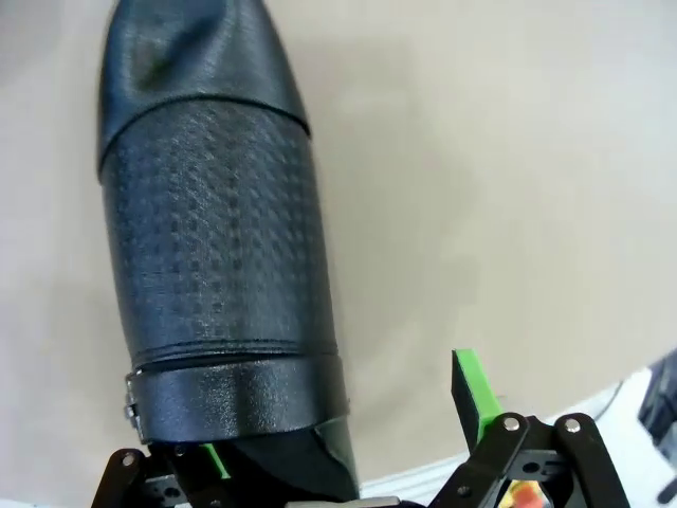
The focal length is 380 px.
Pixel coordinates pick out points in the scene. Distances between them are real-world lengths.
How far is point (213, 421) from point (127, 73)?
0.11 meters

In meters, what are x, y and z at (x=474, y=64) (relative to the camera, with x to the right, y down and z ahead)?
(0.061, -0.091, 0.156)

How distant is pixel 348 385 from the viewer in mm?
207

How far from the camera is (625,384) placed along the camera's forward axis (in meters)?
0.47

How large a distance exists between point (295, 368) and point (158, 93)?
0.09 m

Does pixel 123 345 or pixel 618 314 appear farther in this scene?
pixel 618 314

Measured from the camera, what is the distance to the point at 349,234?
0.575 feet

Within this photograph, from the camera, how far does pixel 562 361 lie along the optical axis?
23.6 centimetres

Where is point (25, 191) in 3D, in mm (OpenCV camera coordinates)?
(-153, -33, 138)

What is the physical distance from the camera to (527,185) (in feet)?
0.60

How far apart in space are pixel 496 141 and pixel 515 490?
1.499ft

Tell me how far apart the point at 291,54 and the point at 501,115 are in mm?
102

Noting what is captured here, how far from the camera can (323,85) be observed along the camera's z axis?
14.9 centimetres

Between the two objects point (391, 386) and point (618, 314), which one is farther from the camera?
point (618, 314)

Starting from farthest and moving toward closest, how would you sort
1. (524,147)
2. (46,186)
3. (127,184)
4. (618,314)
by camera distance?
(618,314)
(524,147)
(46,186)
(127,184)

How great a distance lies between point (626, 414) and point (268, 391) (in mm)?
604

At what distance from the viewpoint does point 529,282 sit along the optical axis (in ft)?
0.67

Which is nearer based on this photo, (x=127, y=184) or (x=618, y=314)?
(x=127, y=184)

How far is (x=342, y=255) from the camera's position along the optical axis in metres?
0.18

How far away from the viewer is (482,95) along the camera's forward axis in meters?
0.16

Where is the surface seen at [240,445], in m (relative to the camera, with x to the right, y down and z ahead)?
(-0.029, 0.052, 0.096)

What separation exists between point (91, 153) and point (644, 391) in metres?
0.75

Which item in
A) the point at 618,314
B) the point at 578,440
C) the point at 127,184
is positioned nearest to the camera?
the point at 578,440
